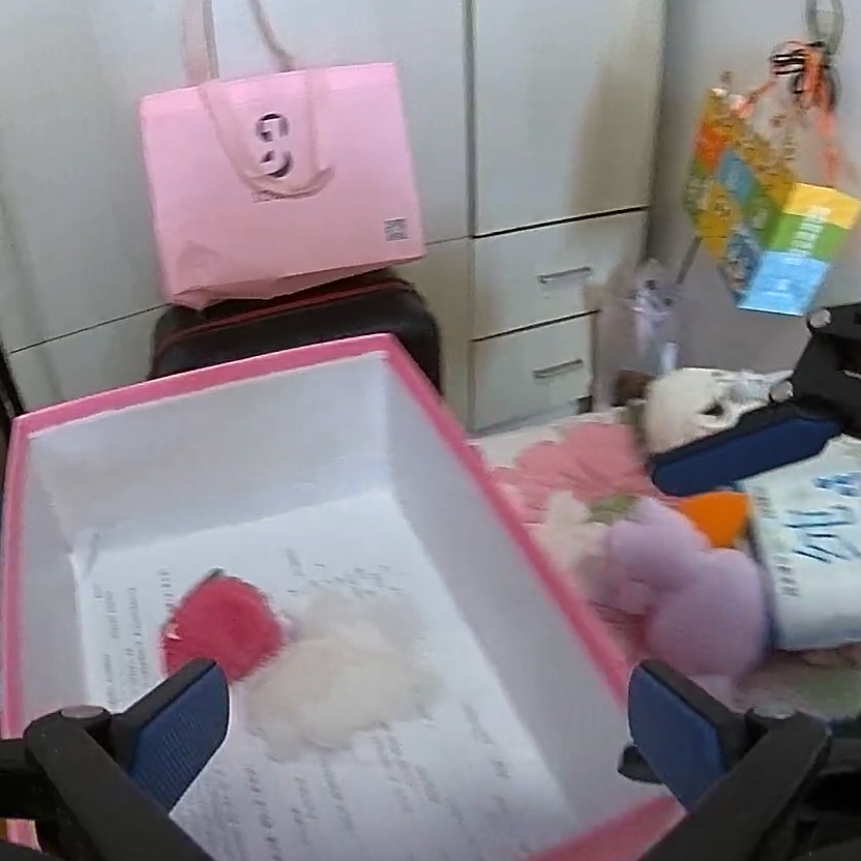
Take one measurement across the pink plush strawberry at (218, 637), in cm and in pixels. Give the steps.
Physical size ≈ 4.5 cm
Opposite edges: (183, 597), (248, 672)
Size in the image = sqrt((248 - 183)^2 + (672 - 597)^2) = 99 px
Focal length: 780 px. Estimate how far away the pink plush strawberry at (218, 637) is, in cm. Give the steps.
Depth = focal length * physical size / size in the image = 780 * 4.5 / 99 = 35.5 cm
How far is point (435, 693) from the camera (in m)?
0.36
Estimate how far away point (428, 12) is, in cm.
87.9
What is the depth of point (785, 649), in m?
0.35
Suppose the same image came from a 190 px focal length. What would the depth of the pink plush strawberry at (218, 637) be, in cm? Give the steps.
Depth = focal length * physical size / size in the image = 190 * 4.5 / 99 = 8.6 cm
